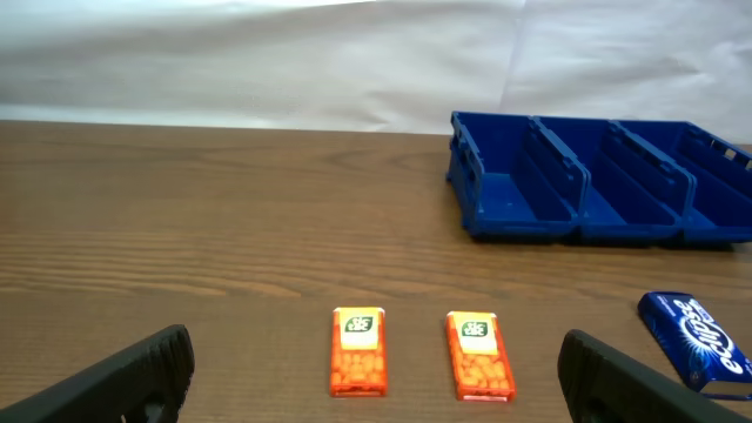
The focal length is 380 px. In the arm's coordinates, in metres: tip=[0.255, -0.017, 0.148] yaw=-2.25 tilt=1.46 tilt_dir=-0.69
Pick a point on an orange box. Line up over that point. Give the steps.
Orange box: at (358, 340)
Where the gripper would land: below the image
Gap right in the image ≈ -0.006 m
Gap up in the image ≈ 0.114 m
Image right, in the arm's axes = (cos(yaw), sin(yaw)) = (cos(-2.25), sin(-2.25)) = (-0.628, -0.778)
Image up, in the arm's axes = (-sin(yaw), cos(yaw)) = (0.778, -0.628)
Move = gap right × image right + gap up × image up = -0.006 × (-0.628, -0.778) + 0.114 × (0.778, -0.628) = (0.092, -0.067) m
New position = tip + move = (0.255, -0.017) + (0.092, -0.067) = (0.347, -0.084) m
Length of the move = √(0.092² + (-0.067)²) = 0.114 m
Lined up before the move (within 0.02 m)? 0.114 ≥ 0.02, so no
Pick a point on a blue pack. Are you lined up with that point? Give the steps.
Blue pack: at (711, 363)
Where the gripper would land: below the image
Gap right in the image ≈ 0.229 m
Gap up in the image ≈ 0.108 m
Image right, in the arm's axes = (cos(yaw), sin(yaw)) = (cos(-2.25), sin(-2.25)) = (-0.628, -0.778)
Image up, in the arm's axes = (-sin(yaw), cos(yaw)) = (0.778, -0.628)
Move = gap right × image right + gap up × image up = 0.229 × (-0.628, -0.778) + 0.108 × (0.778, -0.628) = (-0.060, -0.246) m
New position = tip + move = (0.255, -0.017) + (-0.060, -0.246) = (0.195, -0.263) m
Length of the move = √((-0.060)² + (-0.246)²) = 0.253 m
Lined up (within 0.02 m)? 0.253 ≥ 0.02, so no
